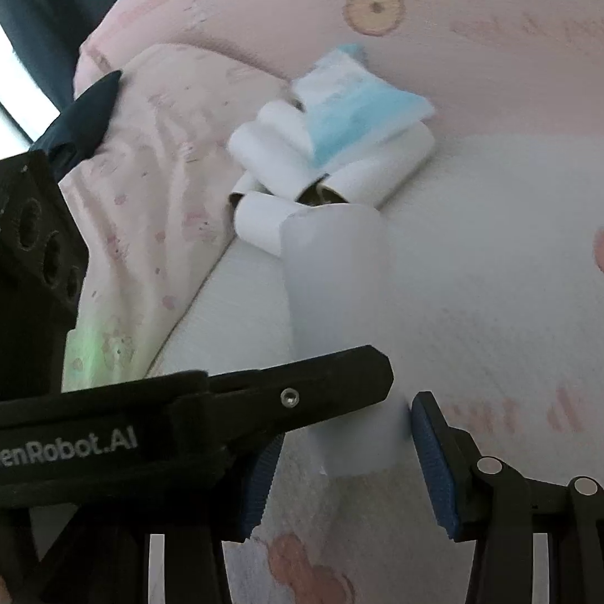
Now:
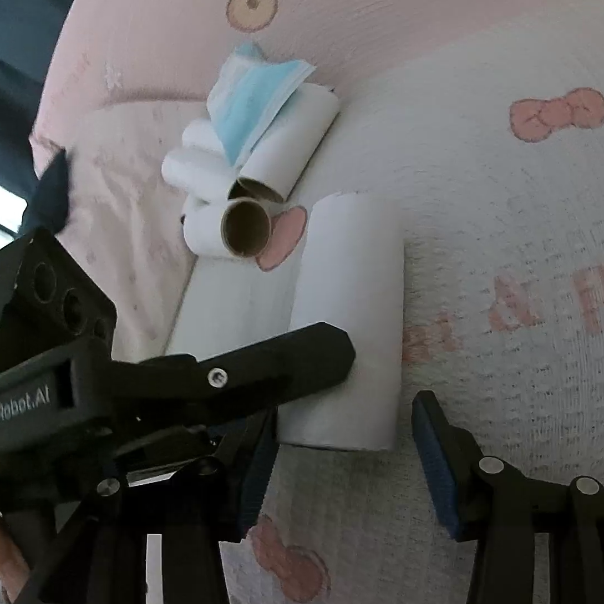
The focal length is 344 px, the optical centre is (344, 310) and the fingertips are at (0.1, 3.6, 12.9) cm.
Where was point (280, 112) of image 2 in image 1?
[386, 140]
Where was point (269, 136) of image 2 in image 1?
[366, 158]
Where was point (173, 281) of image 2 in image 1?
[205, 256]
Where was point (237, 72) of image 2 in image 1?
[349, 77]
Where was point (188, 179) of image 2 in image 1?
[256, 161]
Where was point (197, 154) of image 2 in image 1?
[273, 138]
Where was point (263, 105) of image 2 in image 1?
[371, 125]
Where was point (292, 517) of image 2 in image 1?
[324, 540]
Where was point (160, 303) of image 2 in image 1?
[186, 274]
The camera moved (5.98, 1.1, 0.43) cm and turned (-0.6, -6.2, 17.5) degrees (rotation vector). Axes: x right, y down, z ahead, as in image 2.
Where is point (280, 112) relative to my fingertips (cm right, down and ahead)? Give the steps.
Match in image 1: (386, 140)
Lens distortion: too large to triangulate
Depth ≈ 22.1 cm
Right of the camera ≈ -4.7 cm
Down from the camera ≈ -14.7 cm
Offset = (right, down, depth) − fingertips = (-4.7, -14.7, 22.1) − (0.1, 3.6, 12.9) = (-4.8, -18.3, 9.2) cm
Between the fingers? no
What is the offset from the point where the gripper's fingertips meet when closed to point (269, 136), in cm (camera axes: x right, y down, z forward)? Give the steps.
Match in image 1: (366, 158)
Lens distortion: too large to triangulate
Depth ≈ 22.2 cm
Right of the camera ≈ -5.4 cm
Down from the camera ≈ -12.7 cm
Offset = (right, down, depth) − fingertips = (-5.4, -12.7, 22.2) − (0.1, 3.6, 12.9) = (-5.5, -16.3, 9.3) cm
Between the fingers? no
